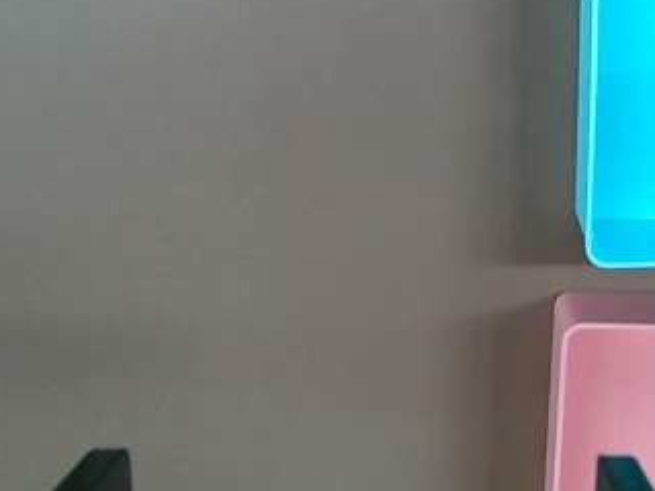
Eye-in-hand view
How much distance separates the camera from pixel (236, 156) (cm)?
63.5 cm
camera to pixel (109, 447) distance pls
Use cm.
71.7 cm
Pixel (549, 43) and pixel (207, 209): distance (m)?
0.299 m
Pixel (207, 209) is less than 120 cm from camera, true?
yes
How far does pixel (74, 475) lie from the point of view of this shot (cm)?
14.6 cm
